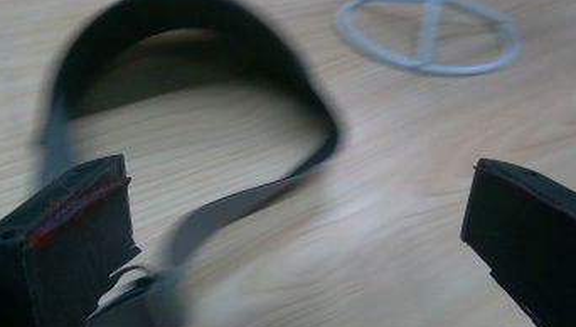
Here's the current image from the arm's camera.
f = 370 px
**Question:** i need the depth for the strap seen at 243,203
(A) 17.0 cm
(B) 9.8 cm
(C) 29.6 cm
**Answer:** (A)

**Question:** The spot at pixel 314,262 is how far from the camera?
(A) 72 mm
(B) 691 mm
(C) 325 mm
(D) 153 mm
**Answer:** (D)

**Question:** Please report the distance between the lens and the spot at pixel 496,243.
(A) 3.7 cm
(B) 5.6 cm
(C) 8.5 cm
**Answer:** (C)

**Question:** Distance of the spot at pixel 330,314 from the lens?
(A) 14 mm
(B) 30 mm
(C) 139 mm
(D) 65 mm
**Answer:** (C)

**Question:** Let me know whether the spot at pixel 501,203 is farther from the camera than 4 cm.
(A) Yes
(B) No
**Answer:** (A)

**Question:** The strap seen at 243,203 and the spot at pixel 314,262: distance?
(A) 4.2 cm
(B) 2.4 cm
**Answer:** (A)

